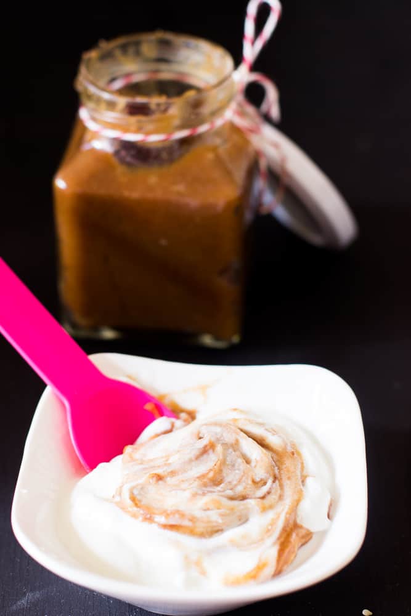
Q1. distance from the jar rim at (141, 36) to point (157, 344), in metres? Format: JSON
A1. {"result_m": 0.109}

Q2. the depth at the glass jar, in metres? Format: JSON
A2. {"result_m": 0.471}

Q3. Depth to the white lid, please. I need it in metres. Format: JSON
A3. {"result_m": 0.528}

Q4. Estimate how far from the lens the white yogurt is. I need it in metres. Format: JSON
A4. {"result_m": 0.386}

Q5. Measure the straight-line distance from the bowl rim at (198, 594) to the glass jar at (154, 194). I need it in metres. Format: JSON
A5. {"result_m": 0.151}

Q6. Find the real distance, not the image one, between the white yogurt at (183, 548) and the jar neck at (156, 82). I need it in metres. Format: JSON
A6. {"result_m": 0.190}

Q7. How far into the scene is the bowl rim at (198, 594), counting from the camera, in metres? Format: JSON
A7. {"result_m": 0.371}

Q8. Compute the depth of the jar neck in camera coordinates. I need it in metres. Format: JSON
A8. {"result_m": 0.507}

